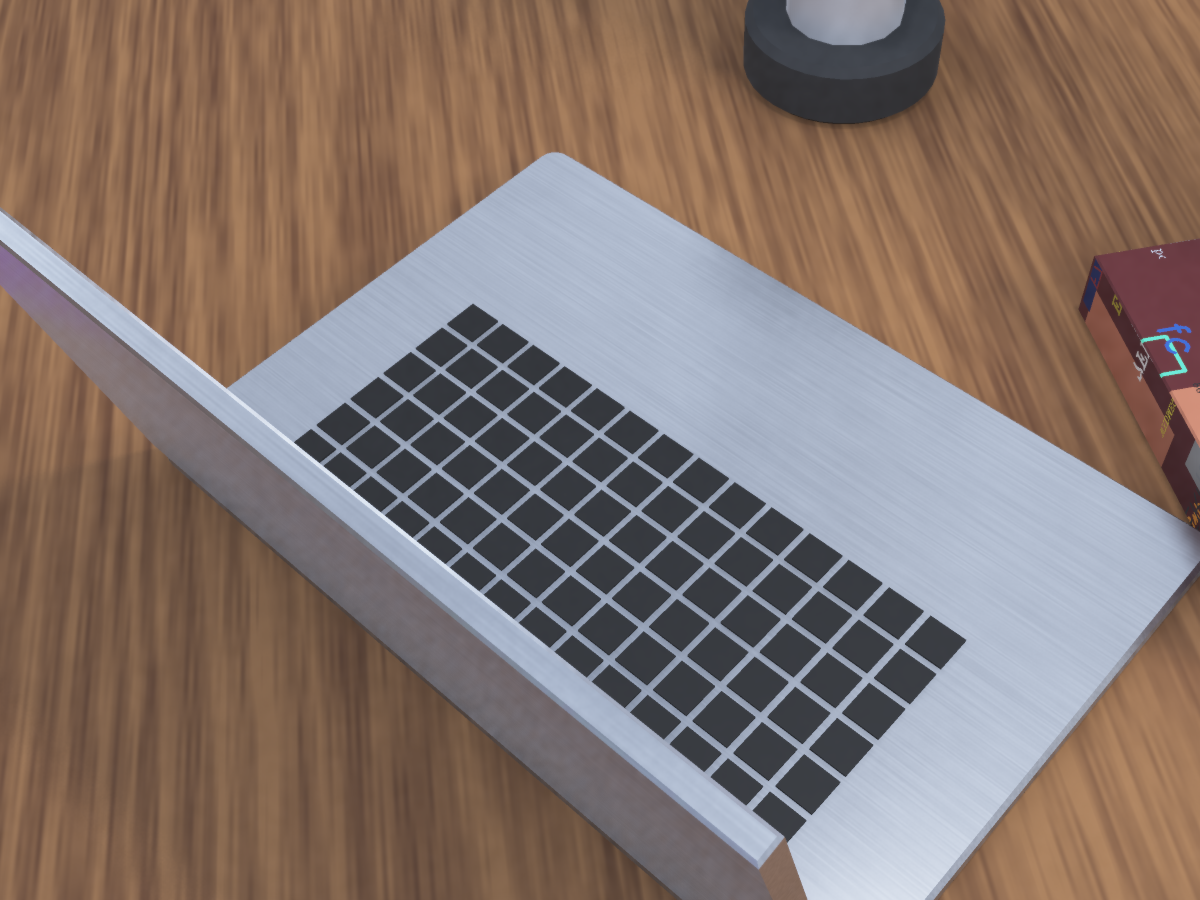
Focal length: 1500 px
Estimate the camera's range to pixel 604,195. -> It's 71.3 centimetres away.
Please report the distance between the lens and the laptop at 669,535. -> The depth is 59.1 centimetres.
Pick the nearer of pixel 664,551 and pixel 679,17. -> Pixel 664,551 is nearer.
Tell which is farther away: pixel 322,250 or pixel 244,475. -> Pixel 322,250 is further away.
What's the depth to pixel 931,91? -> Around 76.7 centimetres.
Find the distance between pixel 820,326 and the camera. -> Maybe 65.5 centimetres.
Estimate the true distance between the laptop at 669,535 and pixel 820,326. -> Approximately 12.9 centimetres.
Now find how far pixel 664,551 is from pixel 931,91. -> My estimate is 32.2 centimetres.
